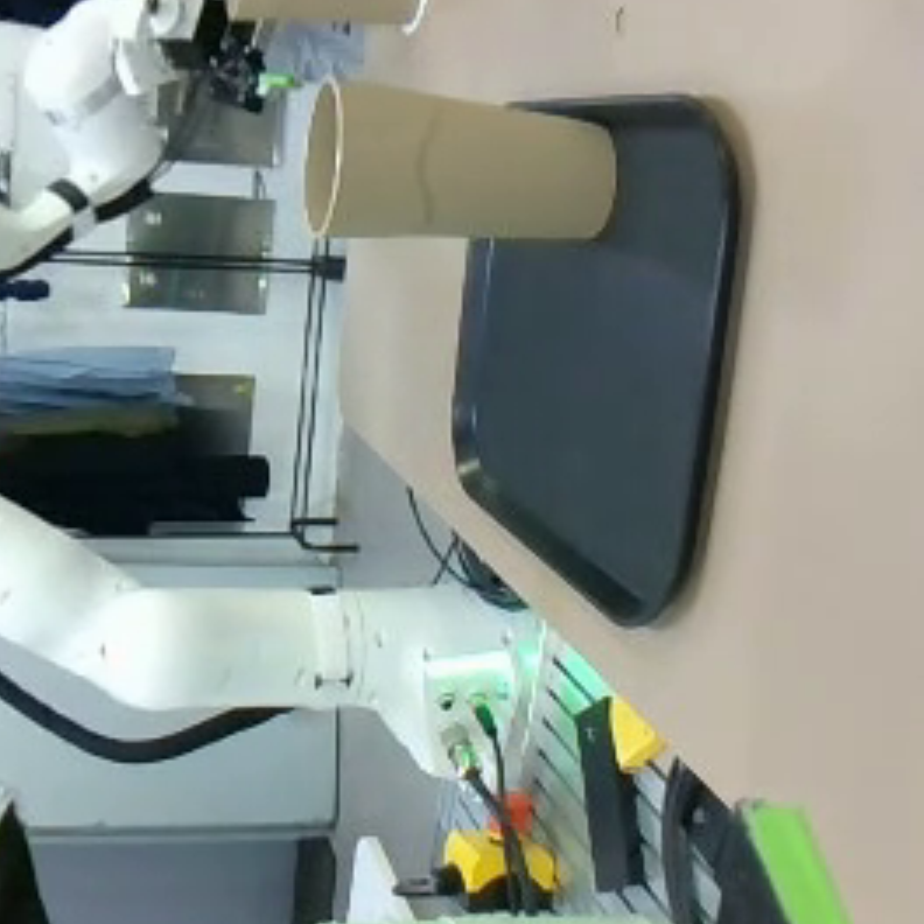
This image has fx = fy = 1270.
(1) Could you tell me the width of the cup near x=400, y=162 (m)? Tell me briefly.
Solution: Around 0.070 m across.
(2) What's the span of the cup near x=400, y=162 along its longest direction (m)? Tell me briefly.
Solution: Best guess, 0.168 m.
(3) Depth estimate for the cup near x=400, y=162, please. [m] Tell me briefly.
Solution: 0.623 m or so.
